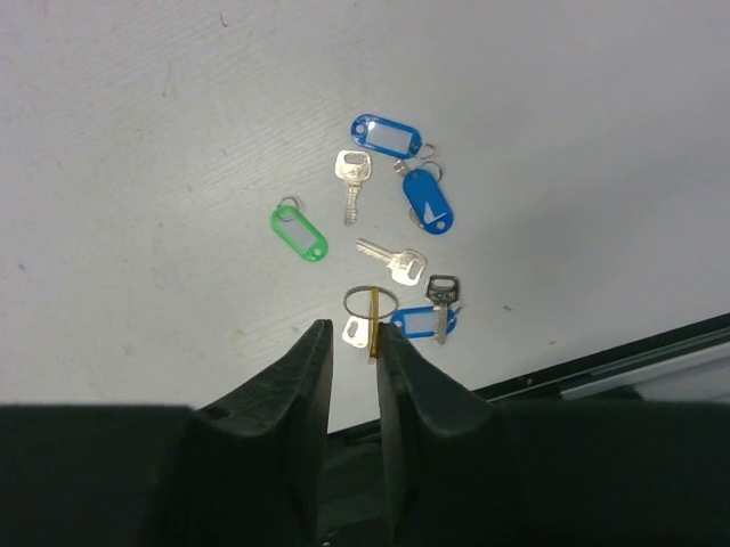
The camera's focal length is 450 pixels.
need to line the fingers up with the green tag, which way, left or right?
Answer: left
Robot self-check: advance 270 mm in gripper direction; still short of the green tag?
Answer: no
Estimate how far from the lens the bare silver key at column 354, row 164 is. Answer in mm. Just the number.
Answer: 314
